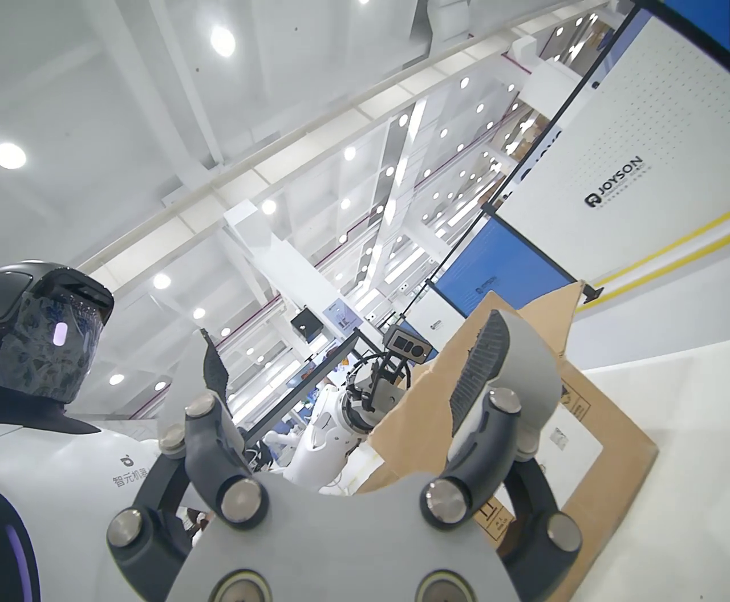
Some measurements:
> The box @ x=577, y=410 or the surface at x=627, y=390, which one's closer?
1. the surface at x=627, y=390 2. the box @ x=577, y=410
2. the box @ x=577, y=410
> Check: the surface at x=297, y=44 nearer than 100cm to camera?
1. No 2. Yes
1. No
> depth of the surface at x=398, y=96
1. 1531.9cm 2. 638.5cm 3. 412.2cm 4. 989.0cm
3. 412.2cm
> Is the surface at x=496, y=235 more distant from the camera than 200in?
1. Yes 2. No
2. No
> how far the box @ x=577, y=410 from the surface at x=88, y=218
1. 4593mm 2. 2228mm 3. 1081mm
1. 4593mm
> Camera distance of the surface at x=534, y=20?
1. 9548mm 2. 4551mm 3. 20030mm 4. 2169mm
2. 4551mm
